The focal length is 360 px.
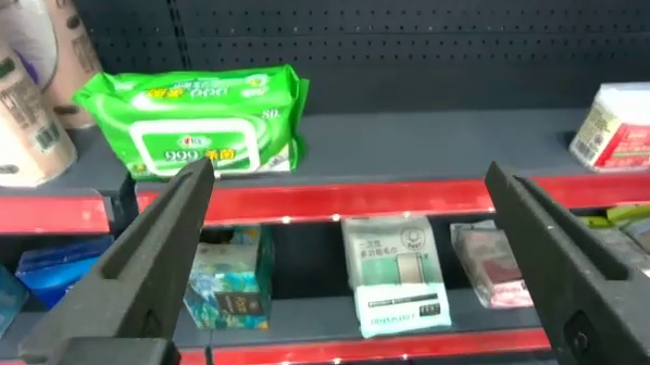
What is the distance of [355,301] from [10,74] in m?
0.60

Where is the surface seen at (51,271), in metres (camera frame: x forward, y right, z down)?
(0.677, -0.532, 0.172)

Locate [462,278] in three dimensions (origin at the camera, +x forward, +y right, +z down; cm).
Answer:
(77.5, 30.0, 21.2)

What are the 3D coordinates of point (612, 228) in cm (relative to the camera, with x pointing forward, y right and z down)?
(86.3, 70.6, 11.3)

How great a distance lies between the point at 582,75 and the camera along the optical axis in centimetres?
58.7

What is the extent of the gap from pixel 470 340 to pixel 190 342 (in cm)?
54.8

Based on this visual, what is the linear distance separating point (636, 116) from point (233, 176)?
16.92 inches

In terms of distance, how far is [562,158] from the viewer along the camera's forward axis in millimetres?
428

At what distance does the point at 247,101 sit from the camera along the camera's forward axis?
33.0cm

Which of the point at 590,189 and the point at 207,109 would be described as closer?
the point at 207,109

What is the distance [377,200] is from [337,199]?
45mm

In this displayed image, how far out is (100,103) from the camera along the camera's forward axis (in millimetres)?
324

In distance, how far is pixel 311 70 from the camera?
60.0 centimetres

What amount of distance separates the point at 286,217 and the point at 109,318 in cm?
32.6

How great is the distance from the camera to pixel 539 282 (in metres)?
0.10

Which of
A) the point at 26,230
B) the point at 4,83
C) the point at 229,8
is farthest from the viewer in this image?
the point at 229,8

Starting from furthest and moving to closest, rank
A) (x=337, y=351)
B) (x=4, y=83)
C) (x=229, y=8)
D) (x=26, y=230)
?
1. (x=337, y=351)
2. (x=229, y=8)
3. (x=26, y=230)
4. (x=4, y=83)

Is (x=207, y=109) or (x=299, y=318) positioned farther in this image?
(x=299, y=318)

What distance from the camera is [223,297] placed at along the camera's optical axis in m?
0.61

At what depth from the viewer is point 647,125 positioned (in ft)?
1.18

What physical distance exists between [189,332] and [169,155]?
0.49 meters

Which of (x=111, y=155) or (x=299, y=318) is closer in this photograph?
(x=111, y=155)

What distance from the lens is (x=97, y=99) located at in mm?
324
